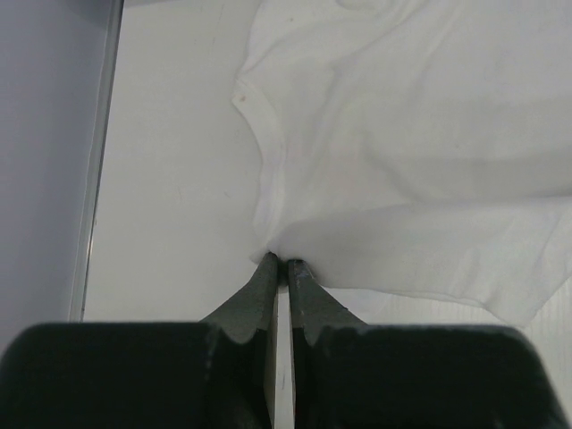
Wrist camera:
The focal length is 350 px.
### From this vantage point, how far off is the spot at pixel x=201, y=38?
approx. 39.5 centimeters

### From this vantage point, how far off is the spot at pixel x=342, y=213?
approx. 31.5 centimeters

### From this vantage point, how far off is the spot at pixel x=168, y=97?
approx. 40.2 centimeters

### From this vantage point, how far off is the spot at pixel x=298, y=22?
approx. 35.2 centimeters

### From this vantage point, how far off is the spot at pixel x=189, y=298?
approx. 36.5 centimeters

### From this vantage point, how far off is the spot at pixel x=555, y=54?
approx. 27.5 centimeters

